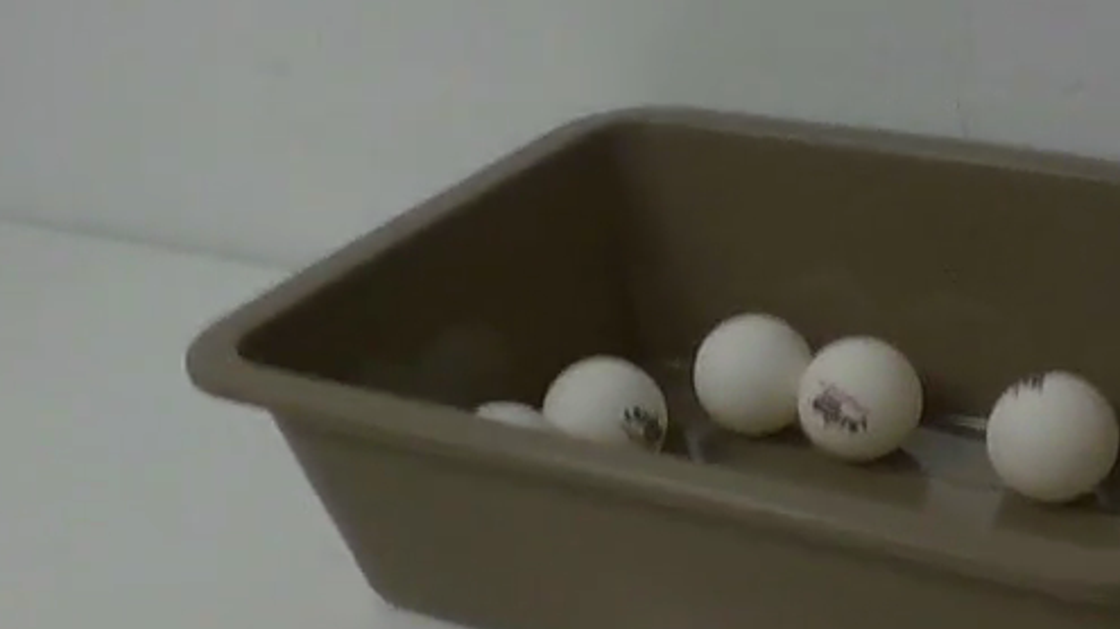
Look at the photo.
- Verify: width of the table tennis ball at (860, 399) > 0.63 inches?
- yes
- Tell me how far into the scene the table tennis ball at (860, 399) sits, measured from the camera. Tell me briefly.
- Maybe 25.5 inches.
